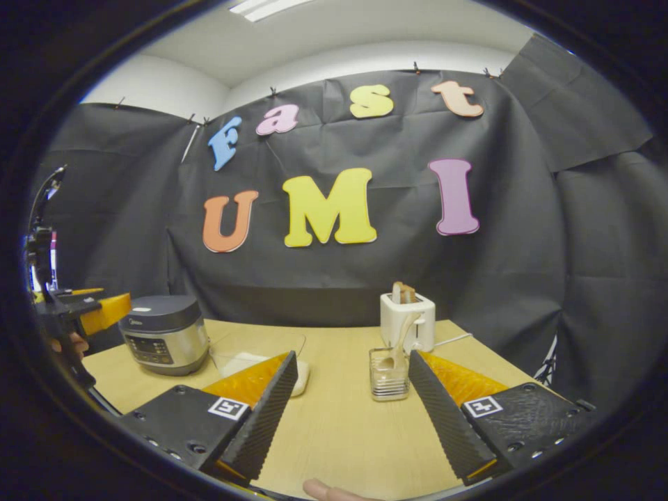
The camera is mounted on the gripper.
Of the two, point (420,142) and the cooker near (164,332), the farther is point (420,142).
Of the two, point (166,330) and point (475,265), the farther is point (475,265).
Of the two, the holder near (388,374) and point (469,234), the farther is point (469,234).
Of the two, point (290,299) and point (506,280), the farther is point (290,299).
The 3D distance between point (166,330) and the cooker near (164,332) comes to 0.9 centimetres.
